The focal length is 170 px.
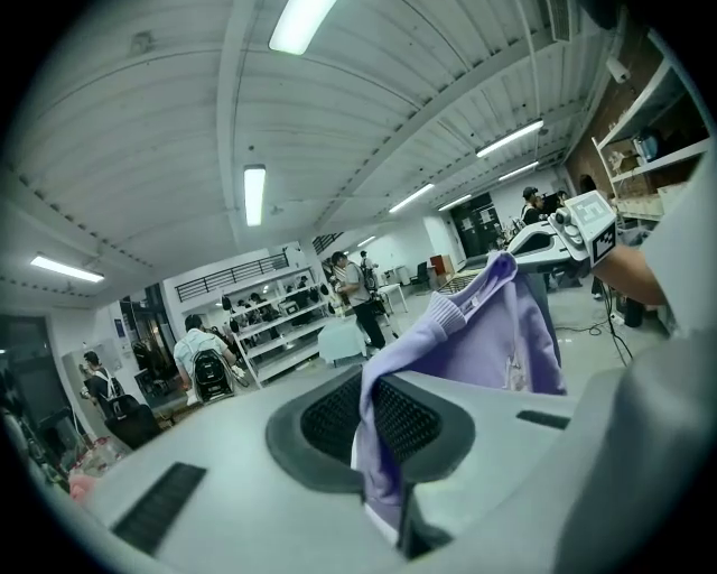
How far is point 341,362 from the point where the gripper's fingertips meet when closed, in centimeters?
290.9

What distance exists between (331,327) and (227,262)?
25.943 feet

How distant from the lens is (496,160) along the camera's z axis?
3043 millimetres

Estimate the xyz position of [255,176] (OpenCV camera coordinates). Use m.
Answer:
(-0.970, -0.980, 1.251)

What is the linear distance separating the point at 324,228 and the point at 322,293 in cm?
186.0

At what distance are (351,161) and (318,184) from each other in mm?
630

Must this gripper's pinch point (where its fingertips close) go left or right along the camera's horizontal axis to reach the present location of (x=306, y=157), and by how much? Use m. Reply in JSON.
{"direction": "left", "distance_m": 0.679}

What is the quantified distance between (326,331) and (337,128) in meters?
2.680

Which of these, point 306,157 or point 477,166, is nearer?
point 306,157

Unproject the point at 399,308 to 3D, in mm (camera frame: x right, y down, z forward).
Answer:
(1034, 708, 4541)

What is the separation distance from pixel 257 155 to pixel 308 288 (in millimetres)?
2436

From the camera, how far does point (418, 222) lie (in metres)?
5.167

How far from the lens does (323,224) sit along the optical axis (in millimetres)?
3796

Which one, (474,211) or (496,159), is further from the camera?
(474,211)

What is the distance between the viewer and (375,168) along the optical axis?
7.206 feet

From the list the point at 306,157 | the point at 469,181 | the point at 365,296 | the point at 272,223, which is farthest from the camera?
the point at 469,181

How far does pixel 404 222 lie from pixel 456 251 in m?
2.165

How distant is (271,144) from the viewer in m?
1.298

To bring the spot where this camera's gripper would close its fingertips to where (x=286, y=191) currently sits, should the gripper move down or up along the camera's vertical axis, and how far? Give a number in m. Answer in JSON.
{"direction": "up", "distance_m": 1.442}

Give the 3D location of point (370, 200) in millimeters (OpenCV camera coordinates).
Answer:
(202, -1968, 3762)

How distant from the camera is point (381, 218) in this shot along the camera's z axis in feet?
16.513

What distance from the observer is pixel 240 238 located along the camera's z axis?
9.566 ft

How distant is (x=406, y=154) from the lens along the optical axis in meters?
2.287

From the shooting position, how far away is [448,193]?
15.820ft

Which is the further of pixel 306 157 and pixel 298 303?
pixel 298 303

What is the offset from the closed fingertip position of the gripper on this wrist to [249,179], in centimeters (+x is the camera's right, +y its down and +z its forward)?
(-105.0, -101.2, 114.3)

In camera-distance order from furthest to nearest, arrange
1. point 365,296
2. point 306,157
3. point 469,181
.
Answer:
point 469,181
point 365,296
point 306,157
